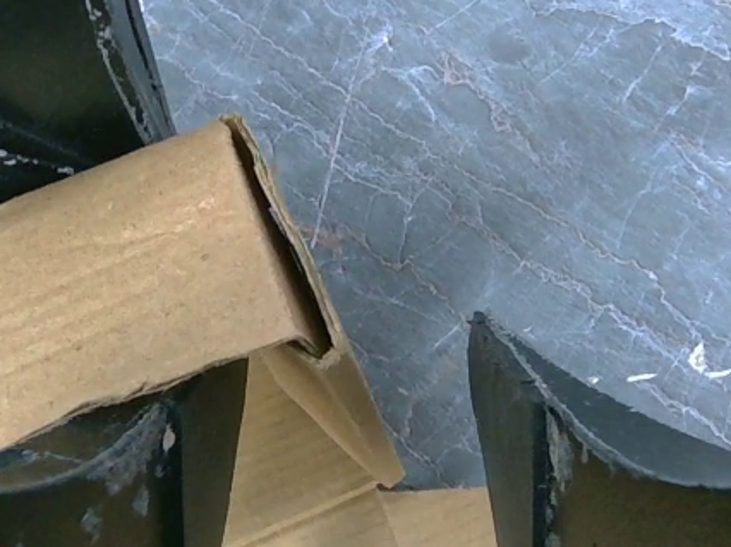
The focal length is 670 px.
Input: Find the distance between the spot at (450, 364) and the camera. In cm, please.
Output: 19.3 cm
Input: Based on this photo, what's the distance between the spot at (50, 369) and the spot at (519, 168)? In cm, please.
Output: 15.5 cm
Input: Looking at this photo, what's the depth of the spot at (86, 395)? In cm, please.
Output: 9.7 cm
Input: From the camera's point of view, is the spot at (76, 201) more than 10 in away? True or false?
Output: False
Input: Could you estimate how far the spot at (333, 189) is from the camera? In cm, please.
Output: 21.3 cm
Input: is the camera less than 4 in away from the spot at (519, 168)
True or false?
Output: False
